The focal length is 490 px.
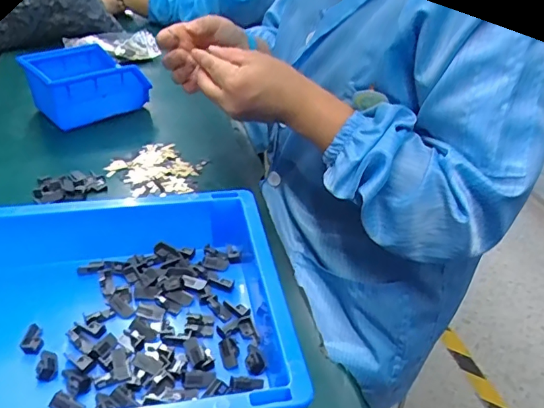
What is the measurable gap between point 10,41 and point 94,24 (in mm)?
151

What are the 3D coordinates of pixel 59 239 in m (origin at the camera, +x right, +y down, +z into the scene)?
(-0.180, 0.031, 0.415)

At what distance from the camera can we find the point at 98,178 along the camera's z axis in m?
0.546

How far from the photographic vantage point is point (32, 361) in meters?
0.341

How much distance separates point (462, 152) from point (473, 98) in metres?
0.047

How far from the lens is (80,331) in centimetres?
35.8

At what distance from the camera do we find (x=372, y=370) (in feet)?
2.007

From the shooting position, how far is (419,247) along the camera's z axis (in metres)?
0.462

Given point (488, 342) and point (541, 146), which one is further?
point (488, 342)

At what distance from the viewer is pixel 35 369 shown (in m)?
0.336

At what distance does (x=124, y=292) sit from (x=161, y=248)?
5.5 cm

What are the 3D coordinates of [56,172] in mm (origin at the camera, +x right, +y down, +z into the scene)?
(-242, -35, 549)

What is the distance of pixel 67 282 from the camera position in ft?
1.334

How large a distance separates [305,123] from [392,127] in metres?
0.093

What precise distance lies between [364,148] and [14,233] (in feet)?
1.008

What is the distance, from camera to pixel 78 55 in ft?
2.333

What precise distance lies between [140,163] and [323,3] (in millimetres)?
282

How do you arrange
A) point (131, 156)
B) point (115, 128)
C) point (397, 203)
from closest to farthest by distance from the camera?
1. point (397, 203)
2. point (131, 156)
3. point (115, 128)

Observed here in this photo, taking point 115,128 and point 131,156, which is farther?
point 115,128

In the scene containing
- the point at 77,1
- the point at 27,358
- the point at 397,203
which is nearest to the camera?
the point at 27,358

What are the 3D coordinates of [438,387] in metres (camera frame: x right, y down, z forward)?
(0.396, 0.436, 1.160)

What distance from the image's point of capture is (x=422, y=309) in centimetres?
58.9

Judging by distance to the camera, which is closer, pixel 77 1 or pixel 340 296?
pixel 340 296
